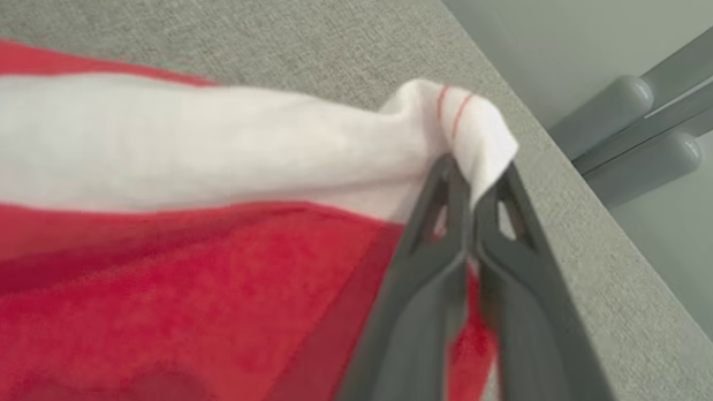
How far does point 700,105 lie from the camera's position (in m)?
0.435

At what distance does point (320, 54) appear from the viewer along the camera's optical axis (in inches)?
8.28

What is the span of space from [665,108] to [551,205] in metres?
0.302

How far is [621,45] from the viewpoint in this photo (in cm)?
45.6

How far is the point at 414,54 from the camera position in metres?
0.232

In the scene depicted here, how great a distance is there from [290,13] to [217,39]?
31 mm

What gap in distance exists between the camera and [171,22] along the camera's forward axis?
19.2cm

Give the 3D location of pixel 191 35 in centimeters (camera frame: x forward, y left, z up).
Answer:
(19.3, 5.4, 5.5)

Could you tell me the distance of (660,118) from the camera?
47.1 cm

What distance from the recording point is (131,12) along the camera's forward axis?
18.9cm

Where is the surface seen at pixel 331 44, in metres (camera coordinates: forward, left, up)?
(0.214, 0.010, 0.059)

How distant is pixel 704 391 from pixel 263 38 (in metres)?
0.229

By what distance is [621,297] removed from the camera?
0.765 feet

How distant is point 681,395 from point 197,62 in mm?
224

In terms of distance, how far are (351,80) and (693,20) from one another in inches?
13.24

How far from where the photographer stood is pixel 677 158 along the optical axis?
0.471 meters

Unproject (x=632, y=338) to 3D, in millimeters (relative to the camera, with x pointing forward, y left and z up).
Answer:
(225, -112, -57)
